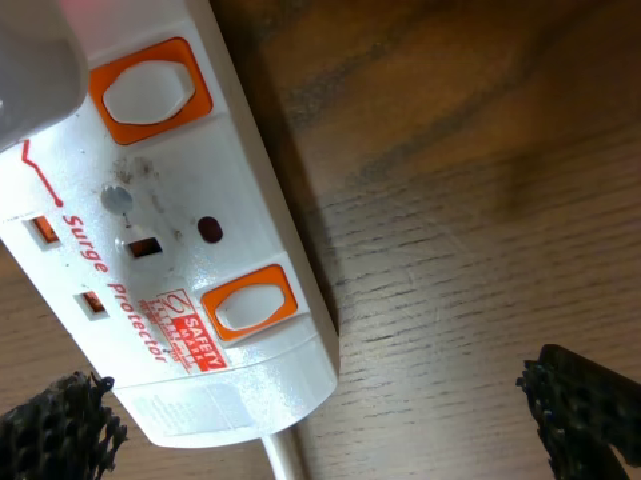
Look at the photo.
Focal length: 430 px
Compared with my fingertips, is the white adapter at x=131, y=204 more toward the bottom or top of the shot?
Top.
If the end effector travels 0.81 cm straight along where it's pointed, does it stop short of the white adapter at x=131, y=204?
Yes.
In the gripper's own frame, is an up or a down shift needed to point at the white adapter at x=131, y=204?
Up.
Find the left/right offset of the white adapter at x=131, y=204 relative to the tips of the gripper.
Left: 3.7 cm.
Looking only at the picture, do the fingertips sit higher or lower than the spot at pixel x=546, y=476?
Higher.
